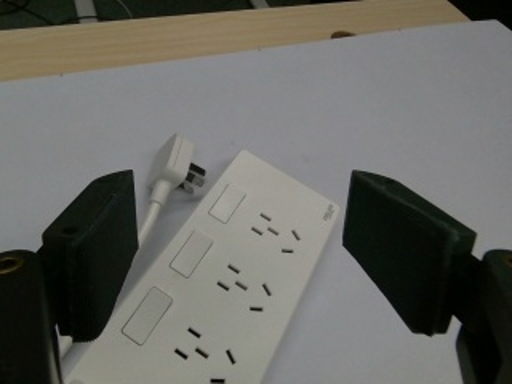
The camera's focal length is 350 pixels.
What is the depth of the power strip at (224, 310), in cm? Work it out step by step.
Actual size: about 8.4 cm
Edge pixels: (157, 260), (275, 348)
Size in pixels = sqrt((275 - 157)^2 + (348 - 260)^2) = 147 px
Depth = focal length * actual size / size in pixels = 350 * 8.4 / 147 = 20.0 cm
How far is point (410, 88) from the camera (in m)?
0.376
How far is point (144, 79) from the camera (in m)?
0.318
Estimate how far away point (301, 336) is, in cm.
21.9
